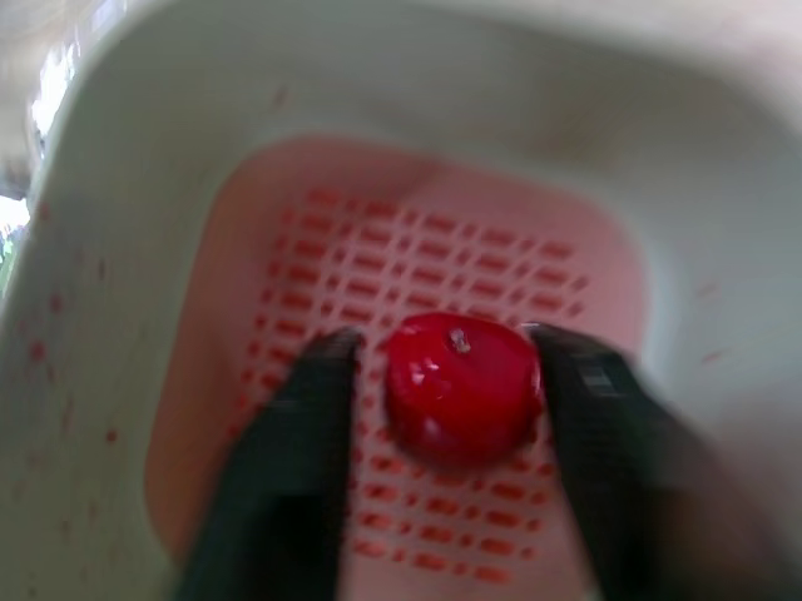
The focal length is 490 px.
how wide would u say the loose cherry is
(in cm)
3 cm
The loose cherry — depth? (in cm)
8 cm
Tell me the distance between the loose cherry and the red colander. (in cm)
6 cm
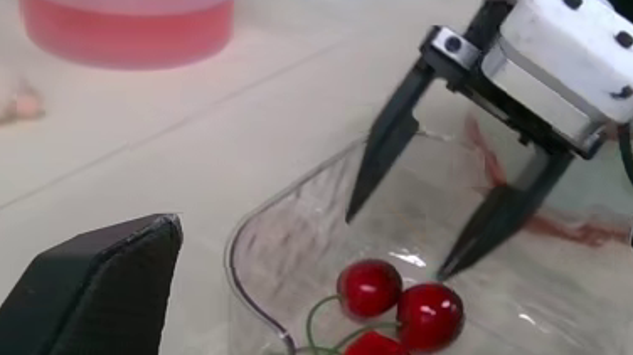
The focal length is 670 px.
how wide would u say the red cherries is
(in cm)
3 cm
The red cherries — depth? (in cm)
29 cm
